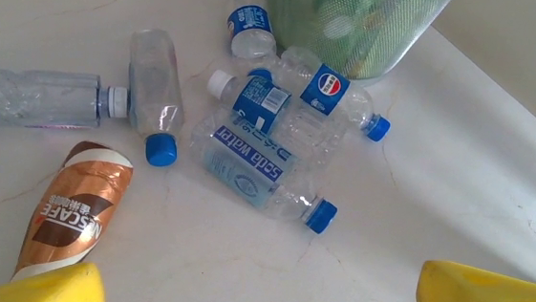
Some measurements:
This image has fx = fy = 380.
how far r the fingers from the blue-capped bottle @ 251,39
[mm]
410
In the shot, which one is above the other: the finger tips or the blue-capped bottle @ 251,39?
the blue-capped bottle @ 251,39
